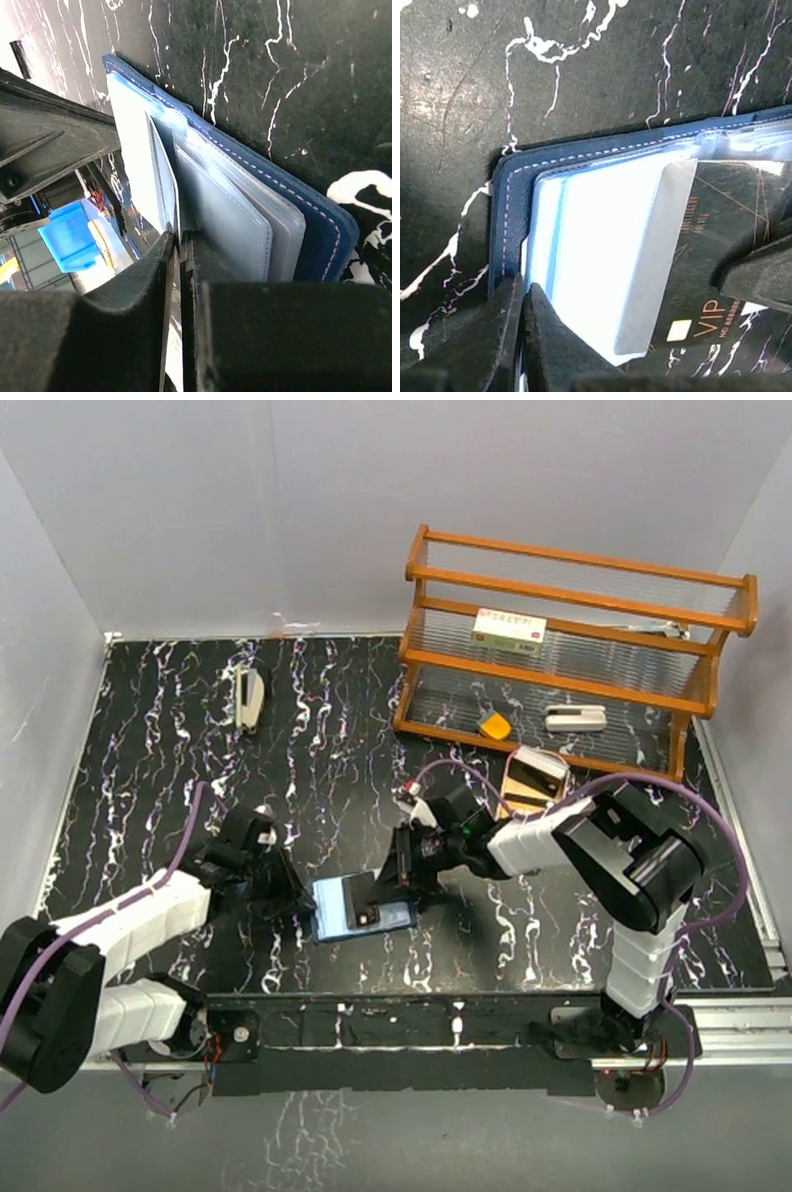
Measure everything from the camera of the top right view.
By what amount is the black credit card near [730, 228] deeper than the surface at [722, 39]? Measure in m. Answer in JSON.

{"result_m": 0.03}

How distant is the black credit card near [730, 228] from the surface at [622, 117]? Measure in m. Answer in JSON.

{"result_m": 0.07}

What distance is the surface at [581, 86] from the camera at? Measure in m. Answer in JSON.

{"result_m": 0.13}

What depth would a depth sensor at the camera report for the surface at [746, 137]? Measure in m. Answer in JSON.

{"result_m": 0.18}

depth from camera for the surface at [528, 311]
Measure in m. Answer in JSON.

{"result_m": 0.12}

